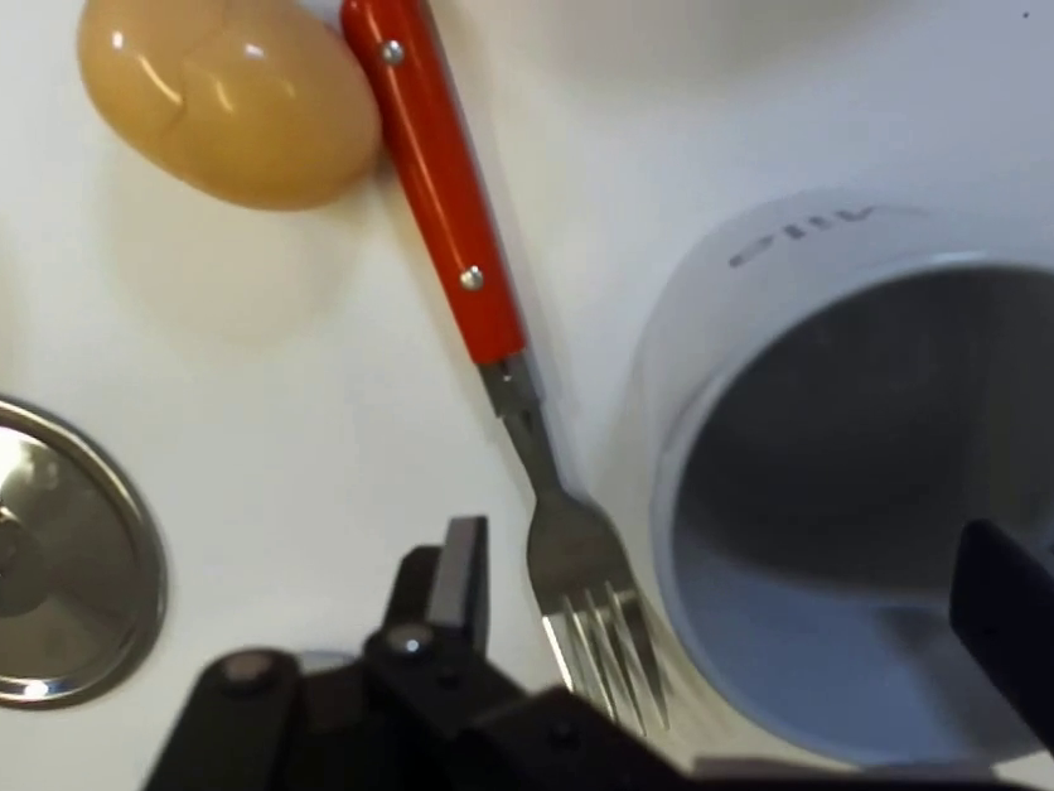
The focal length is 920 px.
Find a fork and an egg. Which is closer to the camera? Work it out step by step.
Fork: pixel (578, 556), depth ≈ 24.6 cm
Egg: pixel (231, 101), depth ≈ 18.1 cm
Compare the depths: 18.1 < 24.6
Closer to the camera: egg
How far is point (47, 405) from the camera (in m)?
0.25
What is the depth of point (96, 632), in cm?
26.9
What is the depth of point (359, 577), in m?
0.26
